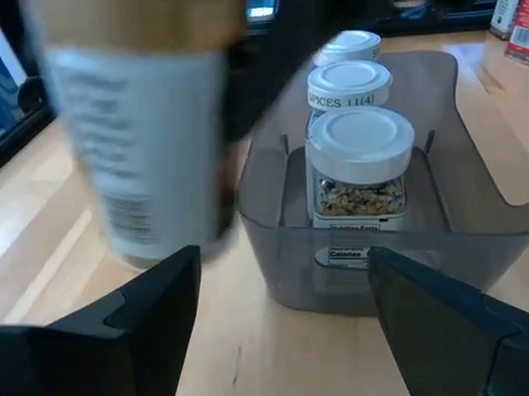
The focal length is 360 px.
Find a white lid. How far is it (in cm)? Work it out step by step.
Pixel: (363, 136)
Endpoints: (306, 145), (412, 145)
Span in pixels = 412 - 306 = 106 px
Actual span: about 4.3 cm
Depth = focal length * actual span / span in pixels = 360 * 4.3 / 106 = 14.6 cm
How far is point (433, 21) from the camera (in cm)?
50.5
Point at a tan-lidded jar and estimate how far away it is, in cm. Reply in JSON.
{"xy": [132, 58], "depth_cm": 8.2}
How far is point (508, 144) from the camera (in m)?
0.307
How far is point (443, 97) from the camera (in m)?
0.271
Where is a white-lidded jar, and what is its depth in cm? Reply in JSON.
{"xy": [355, 44], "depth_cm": 23.0}
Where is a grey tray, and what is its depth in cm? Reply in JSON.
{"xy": [473, 242], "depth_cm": 14.5}
